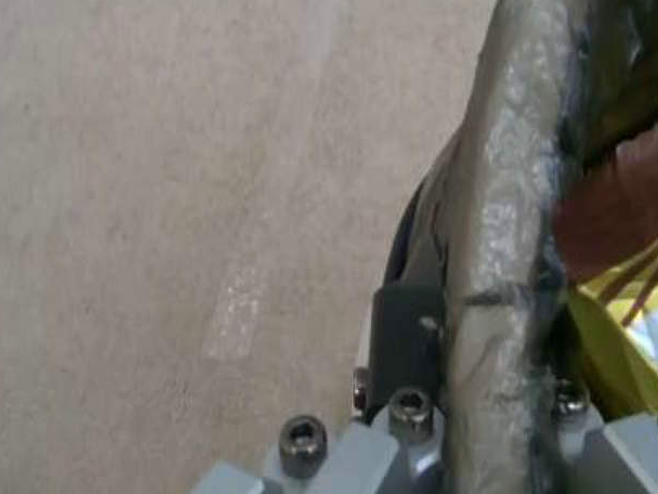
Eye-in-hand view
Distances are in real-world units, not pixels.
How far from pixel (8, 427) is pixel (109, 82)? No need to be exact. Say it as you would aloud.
thirty-three centimetres

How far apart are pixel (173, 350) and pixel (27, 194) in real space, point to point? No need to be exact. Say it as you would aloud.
twenty-six centimetres

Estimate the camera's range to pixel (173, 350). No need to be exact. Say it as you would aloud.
fifty centimetres

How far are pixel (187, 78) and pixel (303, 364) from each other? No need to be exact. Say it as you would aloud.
thirty-three centimetres

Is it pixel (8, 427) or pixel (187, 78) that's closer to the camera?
pixel (8, 427)

